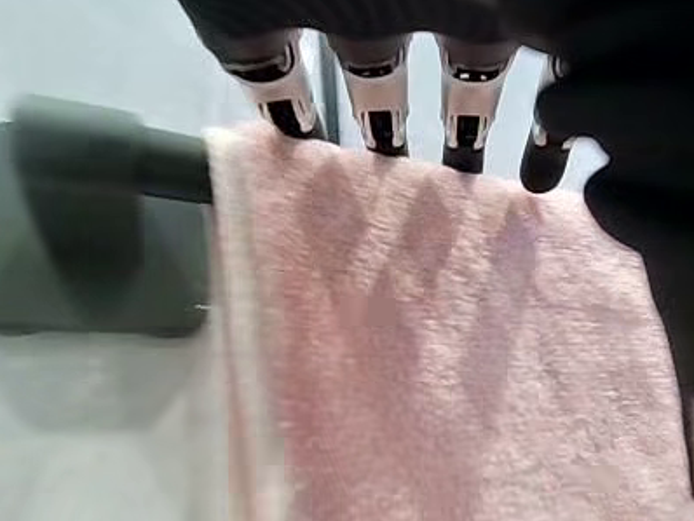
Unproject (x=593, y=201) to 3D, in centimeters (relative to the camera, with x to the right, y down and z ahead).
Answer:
(3.2, -0.8, 6.6)

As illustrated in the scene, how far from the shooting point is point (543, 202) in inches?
7.14

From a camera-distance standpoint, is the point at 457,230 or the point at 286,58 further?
the point at 457,230

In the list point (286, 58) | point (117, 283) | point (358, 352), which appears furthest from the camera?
point (117, 283)

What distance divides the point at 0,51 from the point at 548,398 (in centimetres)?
23.3

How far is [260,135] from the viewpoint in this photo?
0.169 meters

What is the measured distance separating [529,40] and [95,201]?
0.582 feet

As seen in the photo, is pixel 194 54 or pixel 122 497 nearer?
pixel 122 497

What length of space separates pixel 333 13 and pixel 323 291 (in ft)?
0.293

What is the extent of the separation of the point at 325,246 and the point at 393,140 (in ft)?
0.122

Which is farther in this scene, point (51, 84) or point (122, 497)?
point (51, 84)

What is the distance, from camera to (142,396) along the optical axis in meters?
0.193

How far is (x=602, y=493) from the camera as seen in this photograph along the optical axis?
160mm

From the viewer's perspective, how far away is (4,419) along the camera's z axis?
181 mm

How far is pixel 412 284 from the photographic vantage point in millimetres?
170

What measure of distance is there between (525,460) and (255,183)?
4.59 inches

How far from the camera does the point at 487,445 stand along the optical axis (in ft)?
0.525

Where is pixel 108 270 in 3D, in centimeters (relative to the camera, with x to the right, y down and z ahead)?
(-7.9, 0.4, 20.1)

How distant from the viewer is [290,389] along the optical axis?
0.499 feet

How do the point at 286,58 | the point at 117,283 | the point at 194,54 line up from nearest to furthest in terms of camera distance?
the point at 286,58 → the point at 117,283 → the point at 194,54

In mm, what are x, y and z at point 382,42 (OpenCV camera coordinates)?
(7, -42, 106)

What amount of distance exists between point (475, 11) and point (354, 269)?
94mm

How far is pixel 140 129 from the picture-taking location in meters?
0.167
